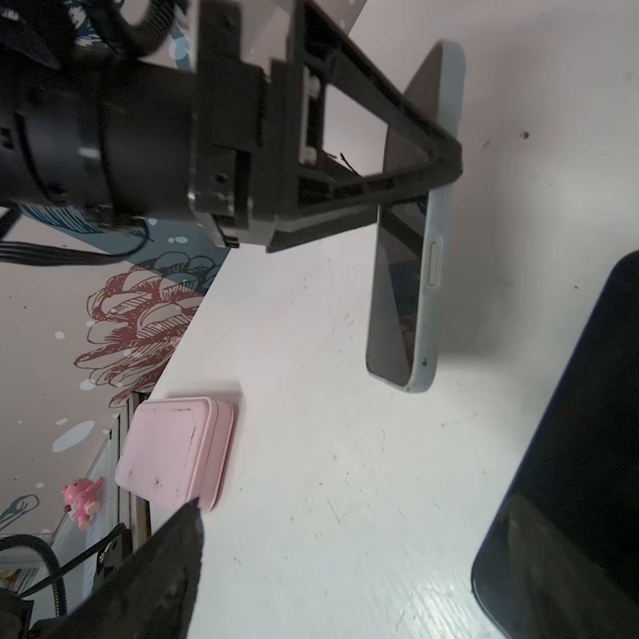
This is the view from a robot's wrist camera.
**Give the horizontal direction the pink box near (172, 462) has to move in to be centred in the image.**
right

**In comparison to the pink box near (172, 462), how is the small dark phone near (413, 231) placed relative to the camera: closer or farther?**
closer

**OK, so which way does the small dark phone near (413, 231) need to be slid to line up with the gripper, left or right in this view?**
left

